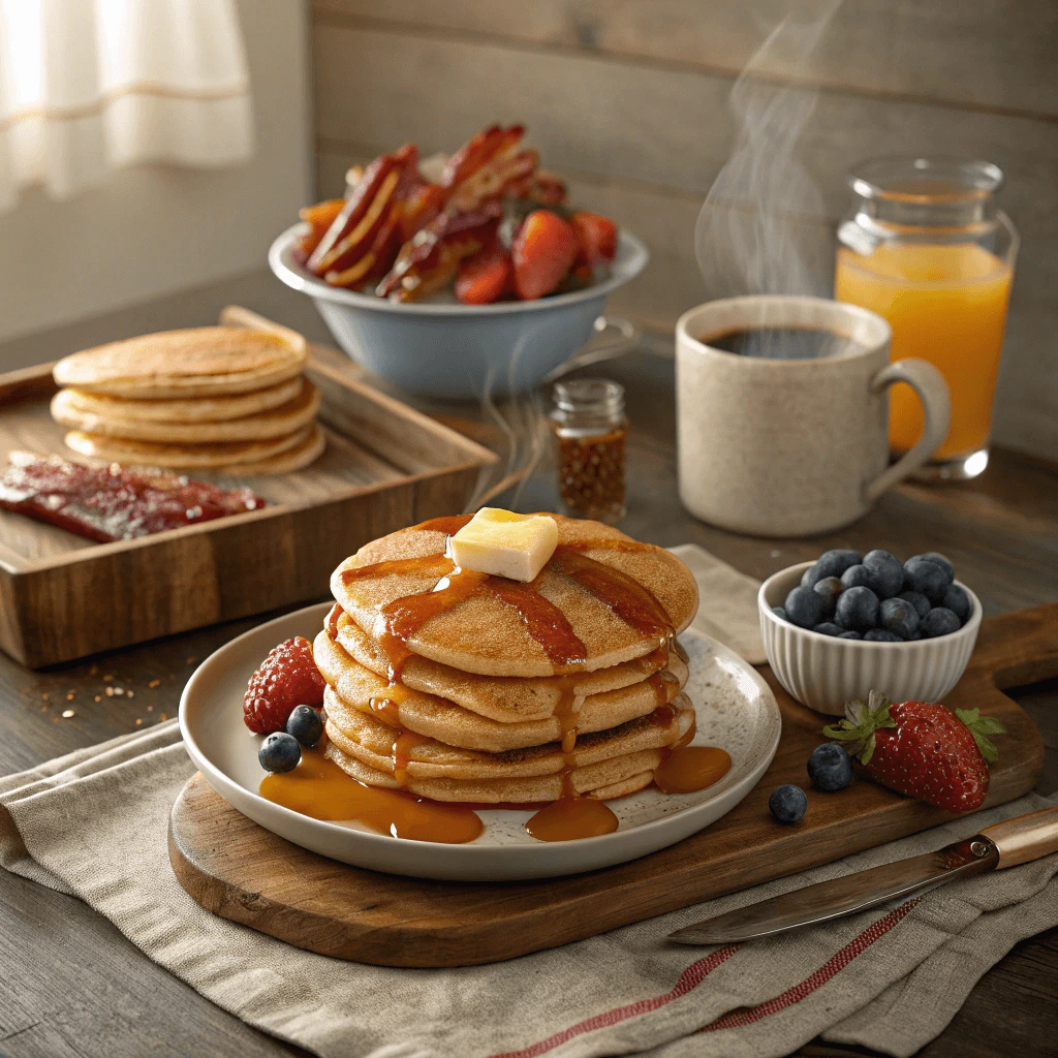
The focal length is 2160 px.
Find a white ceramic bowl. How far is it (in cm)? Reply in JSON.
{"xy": [501, 836], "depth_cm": 75.1}
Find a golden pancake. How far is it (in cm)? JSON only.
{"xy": [471, 723], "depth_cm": 74.5}
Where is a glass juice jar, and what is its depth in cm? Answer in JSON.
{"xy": [932, 288], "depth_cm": 104.8}
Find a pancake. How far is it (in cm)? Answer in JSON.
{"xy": [501, 764], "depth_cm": 75.0}
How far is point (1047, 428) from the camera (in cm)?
114.5
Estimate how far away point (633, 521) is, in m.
1.05
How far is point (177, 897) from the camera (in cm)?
75.3
